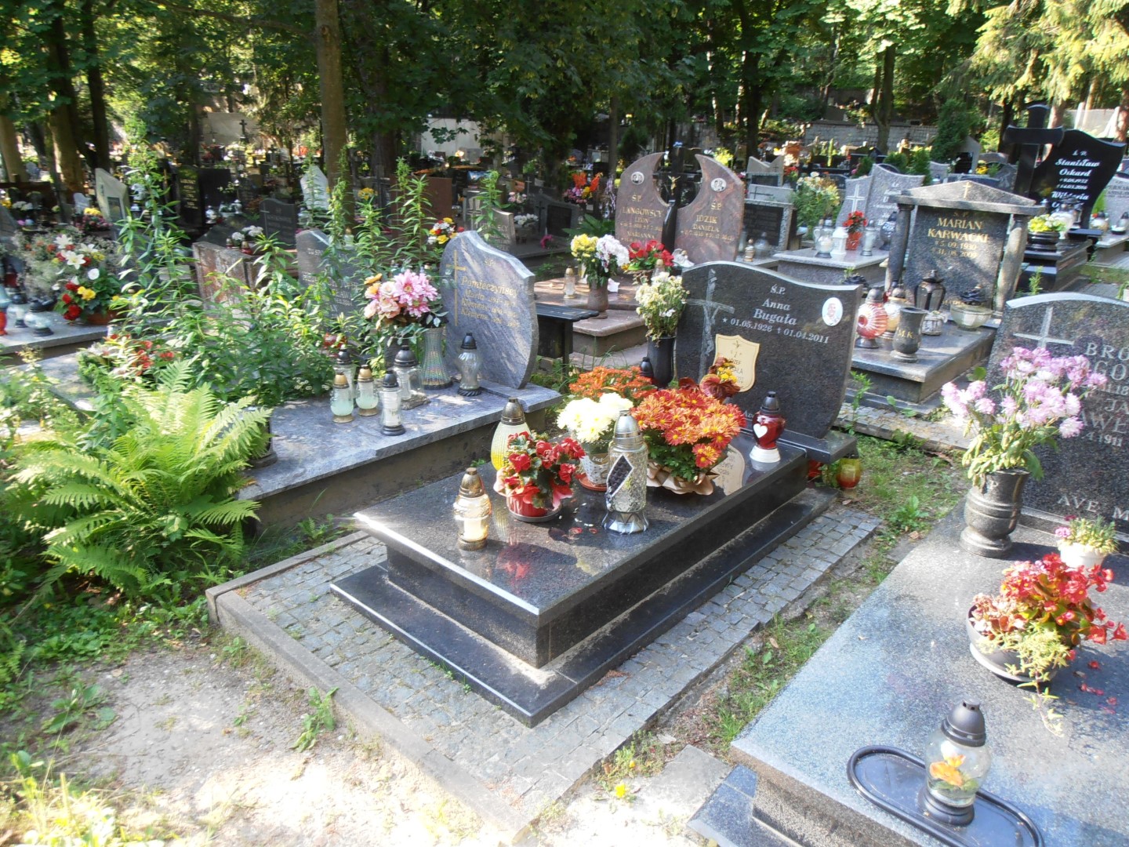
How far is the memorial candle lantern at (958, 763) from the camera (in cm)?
151.5
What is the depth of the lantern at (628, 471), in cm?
249.0
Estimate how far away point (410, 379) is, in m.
3.821
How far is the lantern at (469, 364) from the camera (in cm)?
420.1
